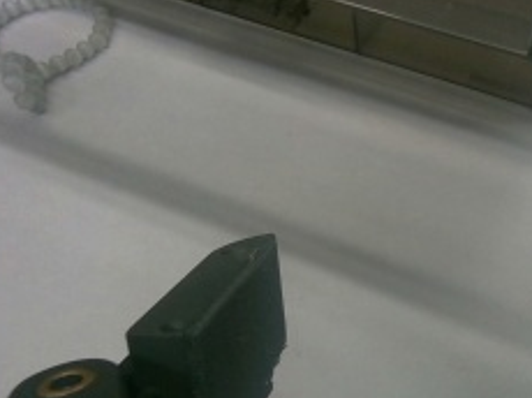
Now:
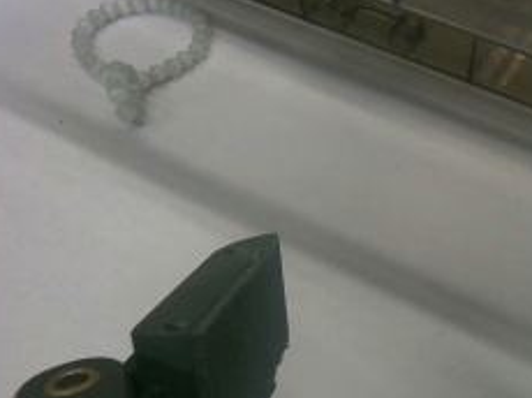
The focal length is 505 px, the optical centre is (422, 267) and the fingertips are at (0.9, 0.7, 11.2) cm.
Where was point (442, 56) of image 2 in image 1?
[327, 29]
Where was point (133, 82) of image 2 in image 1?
[31, 72]
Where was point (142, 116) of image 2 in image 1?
[43, 104]
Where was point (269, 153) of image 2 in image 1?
[167, 132]
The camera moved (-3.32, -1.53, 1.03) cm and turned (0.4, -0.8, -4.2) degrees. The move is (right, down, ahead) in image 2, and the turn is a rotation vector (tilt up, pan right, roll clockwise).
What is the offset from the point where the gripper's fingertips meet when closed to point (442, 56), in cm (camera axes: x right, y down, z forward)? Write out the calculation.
Same point in image 1: (327, 29)
Lens distortion: small
Corrected for the turn = (327, 29) rotated by (-0.4, 0.8, 4.2) degrees = (352, 28)
Shift in x = 352 - 442 = -90 px
Pixels from centre = 352 - 422 = -70 px
Depth = (focal length * move right - pixels from centre * move ahead) / shift = (505 * (-3.32) - (-70) * 1.03) / (-90) = (-1676.6 - (-72.1)) / (-90) = -1604.5 / (-90) = 17.8 cm
Right of the camera = (x - centre x) * depth / focal length = (442 - 422) * 17.8 / 505 = 0.7 cm
Down from the camera = (y - centre y) * depth / focal length = (56 - 267) * 17.8 / 505 = -7.4 cm
Offset = (right, down, depth) - fingertips = (0.7, -7.4, 17.8) - (0.9, 0.7, 11.2) = (-0.2, -8.1, 6.6) cm
Is that point where the fingertips would close? no
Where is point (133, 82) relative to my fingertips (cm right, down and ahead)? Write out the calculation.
Same point in image 1: (31, 72)
Lens distortion: small
Corrected for the turn = (31, 72) rotated by (-0.4, 0.8, 4.2) degrees = (58, 51)
Shift in x = 58 - 133 = -75 px
Pixels from centre = 58 - 422 = -364 px
Depth = (focal length * move right - pixels from centre * move ahead) / shift = (505 * (-3.32) - (-364) * 1.03) / (-75) = (-1676.6 - (-374.92)) / (-75) = -1301.68 / (-75) = 17.4 cm
Right of the camera = (x - centre x) * depth / focal length = (133 - 422) * 17.4 / 505 = -10.0 cm
Down from the camera = (y - centre y) * depth / focal length = (82 - 267) * 17.4 / 505 = -6.4 cm
Offset = (right, down, depth) - fingertips = (-10.0, -6.4, 17.4) - (0.9, 0.7, 11.2) = (-10.9, -7.1, 6.2) cm
Is that point where the fingertips would close? no
